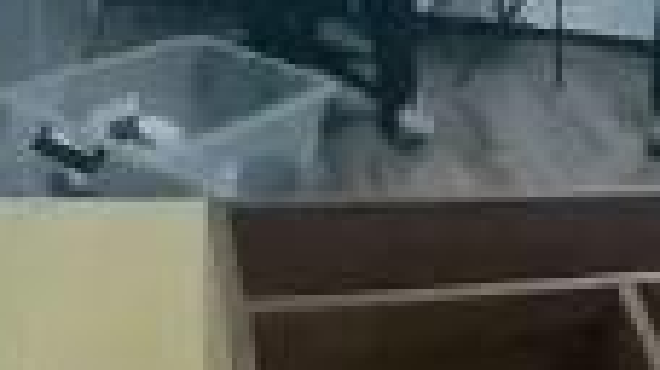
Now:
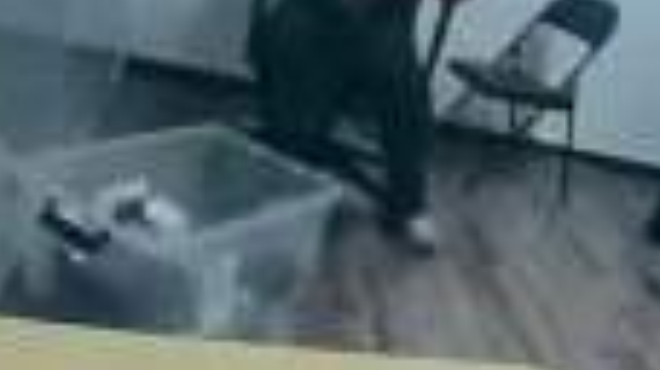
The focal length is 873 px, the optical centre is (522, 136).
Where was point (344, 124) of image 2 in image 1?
[329, 24]
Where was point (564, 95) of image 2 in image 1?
out of view
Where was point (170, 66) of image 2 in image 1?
out of view
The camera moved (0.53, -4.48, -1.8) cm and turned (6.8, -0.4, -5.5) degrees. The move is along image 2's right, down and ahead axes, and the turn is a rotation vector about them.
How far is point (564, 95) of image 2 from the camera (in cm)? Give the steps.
Match in image 1: out of view, so can't triangulate
Depth ≈ 307.2 cm
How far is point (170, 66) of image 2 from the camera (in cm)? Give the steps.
Match in image 1: out of view, so can't triangulate
Depth ≈ 287.3 cm
